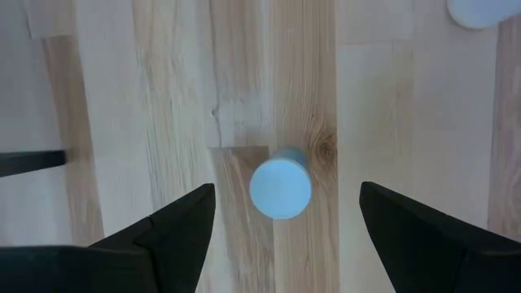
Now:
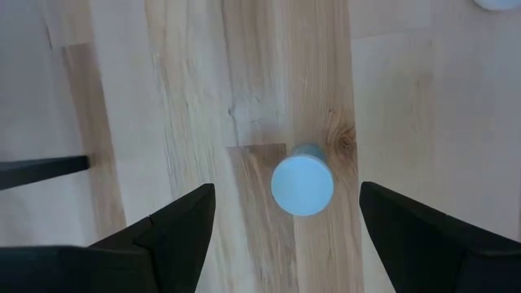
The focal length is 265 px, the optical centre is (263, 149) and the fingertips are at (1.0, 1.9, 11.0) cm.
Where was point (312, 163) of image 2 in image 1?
[292, 167]
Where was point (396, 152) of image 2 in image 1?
[374, 159]
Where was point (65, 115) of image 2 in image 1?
[43, 108]
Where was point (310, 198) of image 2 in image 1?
[289, 201]
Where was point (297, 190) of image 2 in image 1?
[275, 193]
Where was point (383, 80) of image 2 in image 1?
[365, 88]
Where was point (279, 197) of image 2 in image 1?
[258, 200]
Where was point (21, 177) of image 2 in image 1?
out of view
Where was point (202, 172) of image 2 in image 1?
[183, 173]
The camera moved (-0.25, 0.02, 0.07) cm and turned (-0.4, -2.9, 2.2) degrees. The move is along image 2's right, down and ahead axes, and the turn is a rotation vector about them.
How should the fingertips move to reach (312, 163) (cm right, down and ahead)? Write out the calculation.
Same point in image 1: (292, 167)
Lens distortion: small
Corrected for the turn = (292, 167) rotated by (0.4, 2.9, -2.2) degrees = (306, 164)
Shift in x = 306 − 312 = -6 px, too small to triangulate
Depth ≈ 10.8 cm
Right of the camera = (x − centre x) × depth / focal length = (312 − 263) × 10.8 / 265 = 2.0 cm
Down from the camera = (y − centre y) × depth / focal length = (163 − 149) × 10.8 / 265 = 0.6 cm
Offset = (right, down, depth) − fingertips = (2.0, 0.6, 10.8) − (1.0, 1.9, 11.0) = (1.0, -1.3, -0.2) cm
Between the fingers? maybe
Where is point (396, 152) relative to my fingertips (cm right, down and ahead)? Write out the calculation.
Same point in image 1: (374, 159)
Lens distortion: small
Corrected for the turn = (374, 159) rotated by (0.4, 2.9, -2.2) degrees = (390, 153)
Shift in x = 390 − 396 = -6 px, too small to triangulate
Depth ≈ 16.0 cm
Right of the camera = (x − centre x) × depth / focal length = (396 − 263) × 16.0 / 265 = 8.0 cm
Down from the camera = (y − centre y) × depth / focal length = (152 − 149) × 16.0 / 265 = 0.2 cm
Offset = (right, down, depth) − fingertips = (8.0, 0.2, 16.0) − (1.0, 1.9, 11.0) = (7.0, -1.7, 5.0) cm
Between the fingers? no
